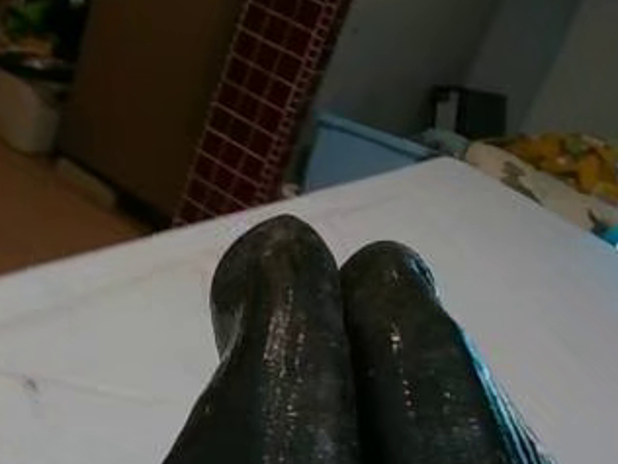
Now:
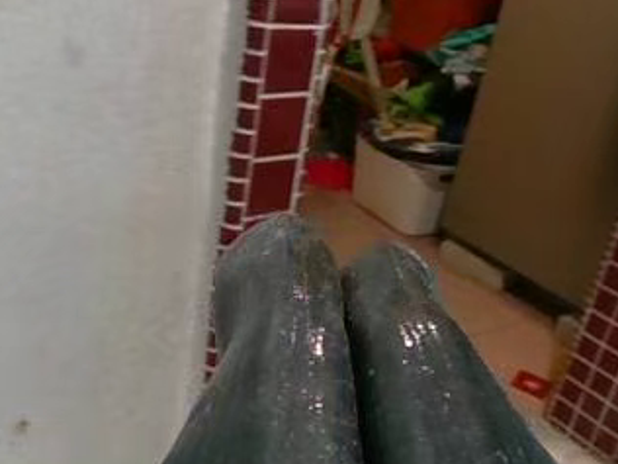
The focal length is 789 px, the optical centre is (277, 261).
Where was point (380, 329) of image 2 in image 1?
on the gripper
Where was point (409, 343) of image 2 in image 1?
on the gripper
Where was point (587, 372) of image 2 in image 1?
hidden
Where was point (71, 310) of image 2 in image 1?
out of view
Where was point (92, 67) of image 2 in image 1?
out of view
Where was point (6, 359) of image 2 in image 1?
out of view
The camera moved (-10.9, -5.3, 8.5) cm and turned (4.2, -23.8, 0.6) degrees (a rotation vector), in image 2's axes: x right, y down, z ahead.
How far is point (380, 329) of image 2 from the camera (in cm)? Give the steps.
In image 1: it moves with the camera, so can't triangulate
Estimated depth ≈ 7.3 cm
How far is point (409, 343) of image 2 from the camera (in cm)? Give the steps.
In image 1: it moves with the camera, so can't triangulate
Estimated depth ≈ 7.1 cm
